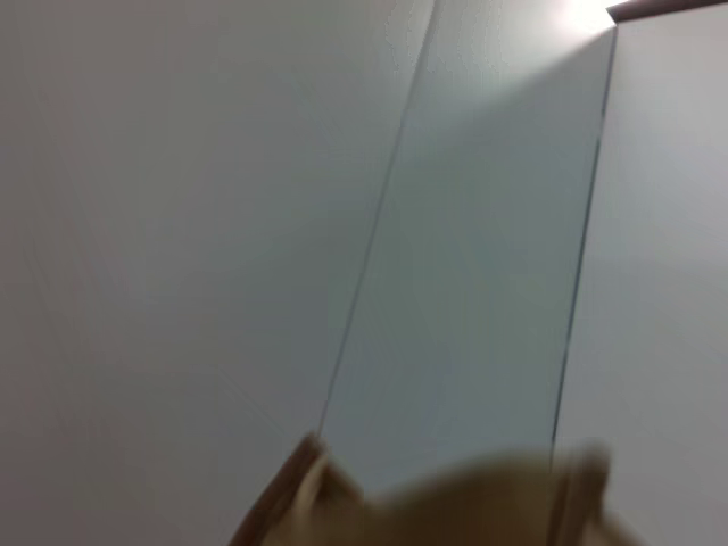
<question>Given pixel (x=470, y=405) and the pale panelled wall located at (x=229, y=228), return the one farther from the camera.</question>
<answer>pixel (x=470, y=405)</answer>
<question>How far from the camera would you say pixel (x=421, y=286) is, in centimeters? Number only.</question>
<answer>74.6</answer>
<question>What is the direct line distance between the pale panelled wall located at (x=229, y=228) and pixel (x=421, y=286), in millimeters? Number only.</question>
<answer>254</answer>
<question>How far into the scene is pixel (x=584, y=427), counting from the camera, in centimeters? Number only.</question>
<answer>89.0</answer>
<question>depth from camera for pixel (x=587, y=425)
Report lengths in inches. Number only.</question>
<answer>35.0</answer>
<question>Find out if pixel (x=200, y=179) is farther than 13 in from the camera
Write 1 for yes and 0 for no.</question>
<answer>1</answer>
